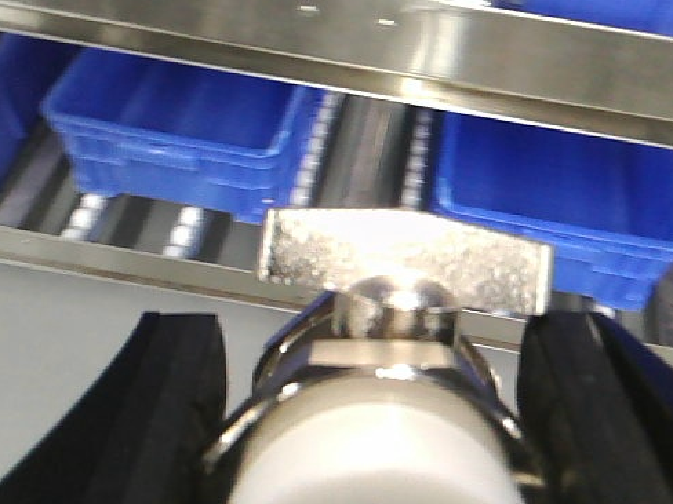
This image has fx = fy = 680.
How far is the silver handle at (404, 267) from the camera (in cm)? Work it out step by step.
Real size ≈ 1.3 cm
Opposite edges: (401, 300), (410, 210)
Apparent size = √((410 - 401)² + (300 - 210)²) = 90 px
Distance from the camera = focal length × real size / apparent size = 680 × 1.3 / 90 = 9.8 cm
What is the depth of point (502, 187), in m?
1.03
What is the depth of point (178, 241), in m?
1.07
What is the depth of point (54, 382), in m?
1.12
